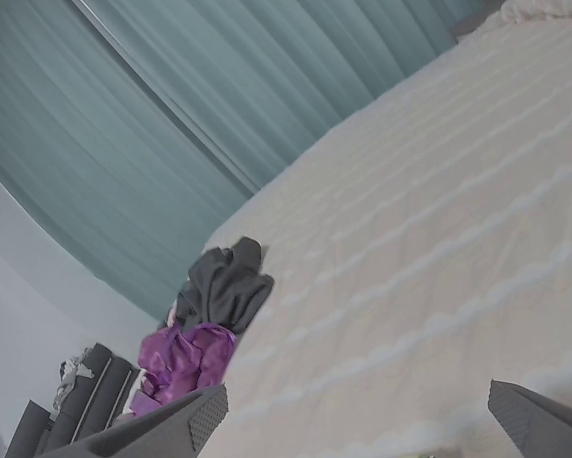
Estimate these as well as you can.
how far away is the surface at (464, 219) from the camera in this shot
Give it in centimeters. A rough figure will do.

25 cm.

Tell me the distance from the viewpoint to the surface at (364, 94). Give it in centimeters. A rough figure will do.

133 cm.

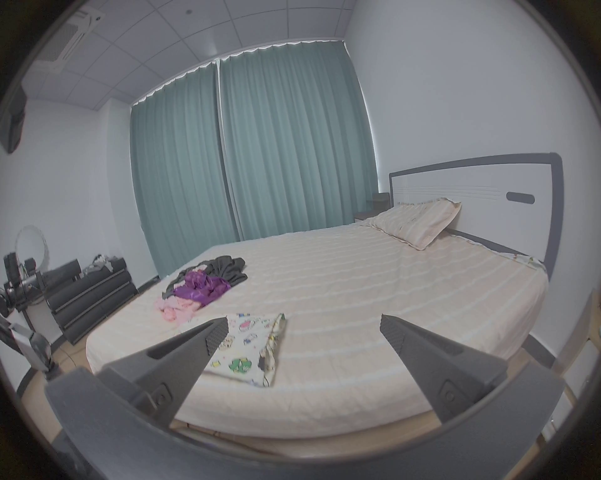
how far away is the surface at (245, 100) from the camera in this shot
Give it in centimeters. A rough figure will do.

147 cm.

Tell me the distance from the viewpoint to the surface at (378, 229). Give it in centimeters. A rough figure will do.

117 cm.

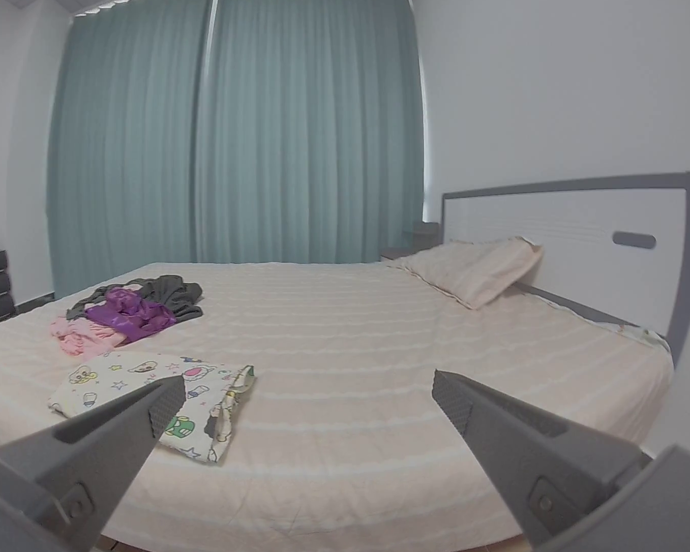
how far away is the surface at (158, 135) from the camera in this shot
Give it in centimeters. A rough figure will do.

150 cm.

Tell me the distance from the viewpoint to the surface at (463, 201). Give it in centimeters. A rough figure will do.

150 cm.

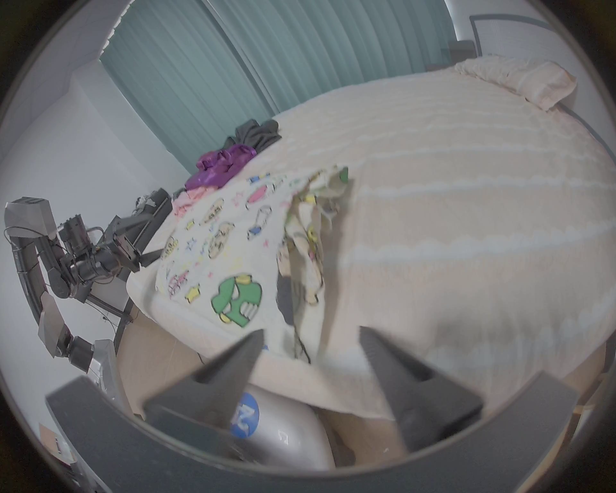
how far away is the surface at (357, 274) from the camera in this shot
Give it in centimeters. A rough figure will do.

13 cm.

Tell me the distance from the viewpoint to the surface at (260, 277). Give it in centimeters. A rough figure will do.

13 cm.

